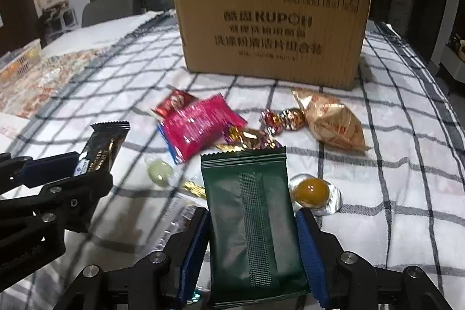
- quick q: the cardboard box located at (258,19) or the pink packet located at (191,129), which is smaller in real life?
- the pink packet
- Looking at the cardboard box located at (258,19), would the green packet located at (256,263) have to come closer to the camera or go farther from it to end up there?
- farther
- To get to the cardboard box located at (258,19), does the pink packet located at (191,129) need to travel up or down in the frame?
- up
- In the image, should the green packet located at (256,263) move up or down to reach the pink packet located at (191,129)?
- up
- Destination is the pink packet located at (191,129). Moving the green packet located at (256,263) there: closer to the camera or farther from the camera?
- farther
